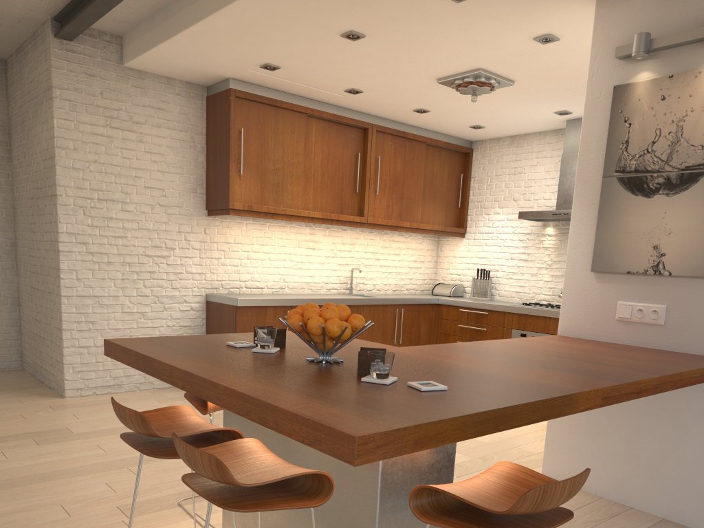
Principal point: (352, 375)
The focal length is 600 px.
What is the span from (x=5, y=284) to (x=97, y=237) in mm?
1688

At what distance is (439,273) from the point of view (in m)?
7.93

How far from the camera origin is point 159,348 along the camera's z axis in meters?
2.42

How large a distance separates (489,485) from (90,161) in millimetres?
4627

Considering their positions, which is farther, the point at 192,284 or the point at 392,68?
the point at 192,284

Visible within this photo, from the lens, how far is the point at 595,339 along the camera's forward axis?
3.51m

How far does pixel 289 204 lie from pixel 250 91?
1.04 m

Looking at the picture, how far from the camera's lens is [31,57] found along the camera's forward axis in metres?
5.11

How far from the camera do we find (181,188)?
5.55m

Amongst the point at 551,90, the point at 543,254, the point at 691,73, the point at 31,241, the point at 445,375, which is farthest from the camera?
the point at 543,254

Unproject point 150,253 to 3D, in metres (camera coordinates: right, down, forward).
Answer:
(-1.83, -1.12, 5.47)

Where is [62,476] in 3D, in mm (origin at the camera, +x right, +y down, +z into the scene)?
(-1668, 582, 3451)

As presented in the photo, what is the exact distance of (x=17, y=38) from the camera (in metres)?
5.17

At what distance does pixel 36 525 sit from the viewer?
2.84 m

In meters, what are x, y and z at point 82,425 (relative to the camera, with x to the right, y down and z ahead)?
(-2.01, 0.37, 4.47)

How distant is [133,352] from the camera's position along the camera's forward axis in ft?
7.70

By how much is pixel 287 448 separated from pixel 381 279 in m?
5.31

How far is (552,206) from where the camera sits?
662cm

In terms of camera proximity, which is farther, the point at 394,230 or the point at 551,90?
the point at 394,230

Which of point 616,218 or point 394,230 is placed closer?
point 616,218

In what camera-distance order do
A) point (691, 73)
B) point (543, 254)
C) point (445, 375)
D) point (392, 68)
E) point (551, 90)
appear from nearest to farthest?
point (445, 375) → point (691, 73) → point (392, 68) → point (551, 90) → point (543, 254)

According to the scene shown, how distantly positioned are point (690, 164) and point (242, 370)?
2.53 metres

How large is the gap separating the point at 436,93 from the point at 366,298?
6.86 ft
